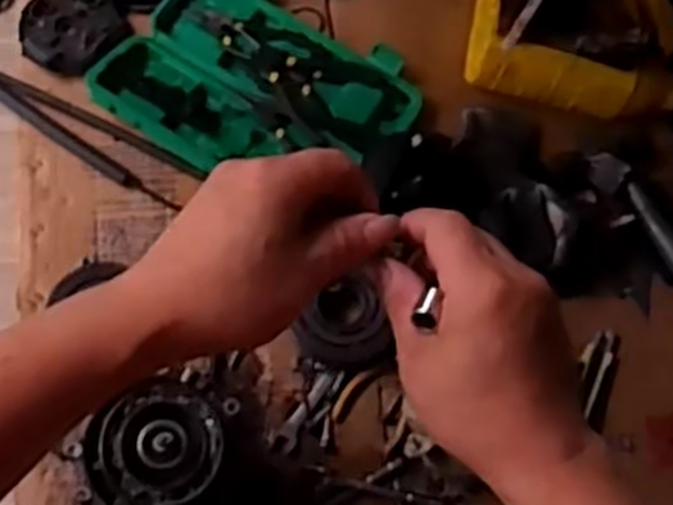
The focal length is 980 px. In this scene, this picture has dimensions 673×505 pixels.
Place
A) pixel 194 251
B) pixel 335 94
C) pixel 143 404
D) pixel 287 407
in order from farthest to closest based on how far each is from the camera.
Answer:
pixel 335 94
pixel 287 407
pixel 143 404
pixel 194 251

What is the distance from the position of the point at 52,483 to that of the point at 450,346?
57.4 centimetres

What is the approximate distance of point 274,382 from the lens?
36.79 inches

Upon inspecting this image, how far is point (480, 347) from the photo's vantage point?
415 millimetres

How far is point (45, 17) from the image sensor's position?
1.026 m

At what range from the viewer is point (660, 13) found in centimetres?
105.1

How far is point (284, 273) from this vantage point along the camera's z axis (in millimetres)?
422

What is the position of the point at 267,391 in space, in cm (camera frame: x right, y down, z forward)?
(-6.5, 13.1, 93.2)

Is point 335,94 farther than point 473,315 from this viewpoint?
Yes

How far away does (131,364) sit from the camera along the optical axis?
39.8cm

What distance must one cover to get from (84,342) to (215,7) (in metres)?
0.725

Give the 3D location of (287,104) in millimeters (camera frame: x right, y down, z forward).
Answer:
(-51, -153, 1005)

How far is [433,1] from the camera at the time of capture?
42.64 inches

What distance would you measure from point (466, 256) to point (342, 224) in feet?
0.193

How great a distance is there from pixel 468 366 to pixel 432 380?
0.068ft

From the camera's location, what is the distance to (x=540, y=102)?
3.416 ft

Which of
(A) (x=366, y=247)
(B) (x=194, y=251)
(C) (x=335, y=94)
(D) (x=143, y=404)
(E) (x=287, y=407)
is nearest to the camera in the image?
(B) (x=194, y=251)

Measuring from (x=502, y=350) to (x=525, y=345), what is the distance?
13 millimetres

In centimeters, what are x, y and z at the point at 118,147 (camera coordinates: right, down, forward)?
(-22.1, -10.7, 98.8)

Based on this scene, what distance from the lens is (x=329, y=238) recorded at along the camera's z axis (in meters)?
0.440

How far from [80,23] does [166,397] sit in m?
0.484

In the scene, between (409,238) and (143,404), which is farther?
(143,404)

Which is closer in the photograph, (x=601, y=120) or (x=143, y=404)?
(x=143, y=404)
